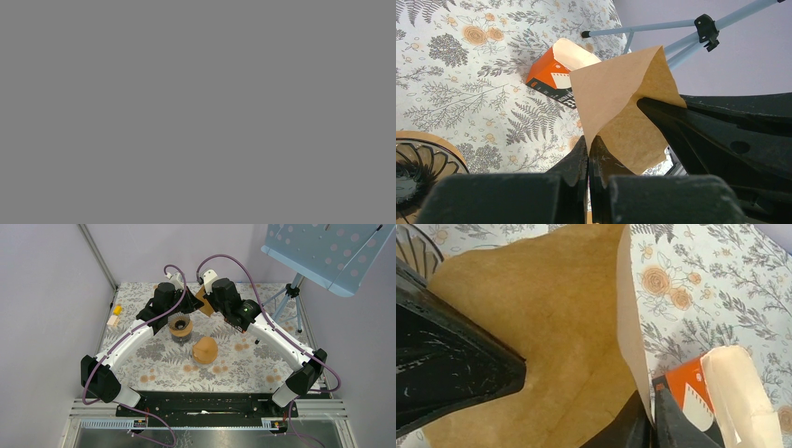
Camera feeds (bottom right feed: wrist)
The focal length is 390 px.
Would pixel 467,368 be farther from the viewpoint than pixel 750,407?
No
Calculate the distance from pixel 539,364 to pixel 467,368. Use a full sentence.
A straight line from pixel 539,364 to pixel 467,368 would be 27 mm long.
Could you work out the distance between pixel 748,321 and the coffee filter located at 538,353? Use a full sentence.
A string stretched from pixel 748,321 to the coffee filter located at 538,353 would measure 445 mm.
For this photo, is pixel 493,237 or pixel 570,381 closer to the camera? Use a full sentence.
Of the two, pixel 493,237 and pixel 570,381, the one nearest the camera is pixel 570,381.
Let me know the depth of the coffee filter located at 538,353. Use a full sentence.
The distance from the camera to the coffee filter located at 538,353 is 151 mm.
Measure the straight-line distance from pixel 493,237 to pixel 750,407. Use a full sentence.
The actual distance between pixel 493,237 and pixel 750,407 is close to 344 mm.
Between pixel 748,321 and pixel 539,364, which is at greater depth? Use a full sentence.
For pixel 748,321 versus pixel 539,364, the deeper object is pixel 748,321.
